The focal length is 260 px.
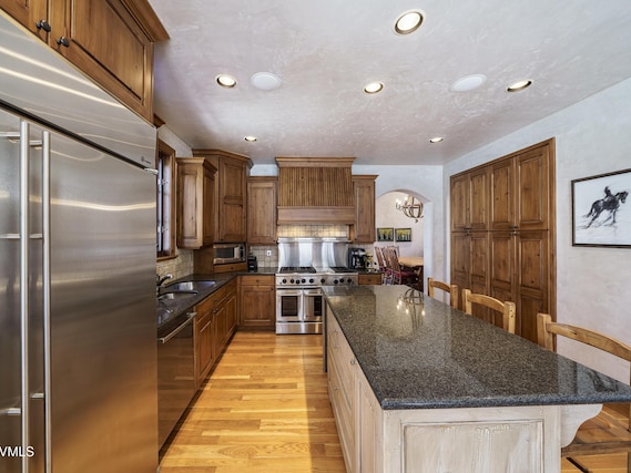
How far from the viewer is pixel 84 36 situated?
1024 millimetres

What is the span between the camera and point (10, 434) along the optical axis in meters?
0.65

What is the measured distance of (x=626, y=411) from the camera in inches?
88.7

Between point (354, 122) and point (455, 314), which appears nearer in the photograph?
point (455, 314)

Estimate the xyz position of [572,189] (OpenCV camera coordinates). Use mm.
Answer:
(2501, -453, 2638)

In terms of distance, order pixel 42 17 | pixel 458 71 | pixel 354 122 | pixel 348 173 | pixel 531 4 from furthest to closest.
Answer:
pixel 348 173
pixel 354 122
pixel 458 71
pixel 531 4
pixel 42 17

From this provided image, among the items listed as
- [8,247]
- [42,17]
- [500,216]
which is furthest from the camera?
[500,216]

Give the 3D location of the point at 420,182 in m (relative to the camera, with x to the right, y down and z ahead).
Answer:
(1.91, -0.99, 4.87)

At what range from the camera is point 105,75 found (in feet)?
3.75

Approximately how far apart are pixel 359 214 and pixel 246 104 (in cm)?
260

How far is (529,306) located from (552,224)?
38.8 inches

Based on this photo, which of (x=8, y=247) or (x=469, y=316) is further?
(x=469, y=316)

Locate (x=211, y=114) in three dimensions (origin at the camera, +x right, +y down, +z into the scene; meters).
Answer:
(-1.08, -1.25, 2.69)

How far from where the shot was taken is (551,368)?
3.36 feet

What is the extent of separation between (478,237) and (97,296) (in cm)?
433

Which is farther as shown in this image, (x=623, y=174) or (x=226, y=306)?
(x=226, y=306)

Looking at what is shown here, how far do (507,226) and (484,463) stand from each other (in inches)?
128

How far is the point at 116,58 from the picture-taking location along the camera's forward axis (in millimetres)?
1223

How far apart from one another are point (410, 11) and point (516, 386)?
182cm

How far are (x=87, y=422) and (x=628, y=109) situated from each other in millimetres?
3924

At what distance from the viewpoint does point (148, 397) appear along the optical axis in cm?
132

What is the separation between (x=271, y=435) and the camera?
75.3 inches

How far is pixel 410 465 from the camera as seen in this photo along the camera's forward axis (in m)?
0.84
